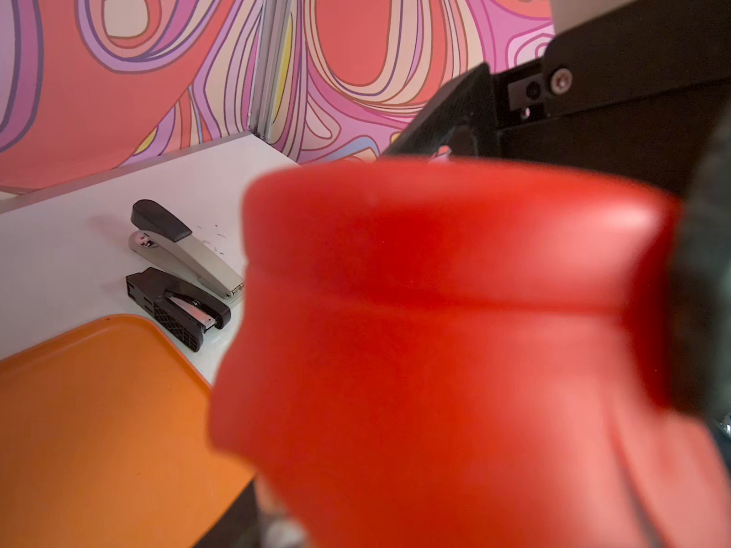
Which of the orange tray and the stapler @ (x=176, y=303) is the camera farther from?
A) the orange tray B) the stapler
Answer:
B
From the image, estimate how long the stapler @ (x=176, y=303) really is.
A) 0.161 m B) 0.100 m C) 0.261 m
Answer:
B
Can you measure the orange tray @ (x=91, y=465) to the stapler @ (x=176, y=303)?
A) 0.289 m B) 0.075 m C) 0.038 m D) 0.147 m
Answer:
D
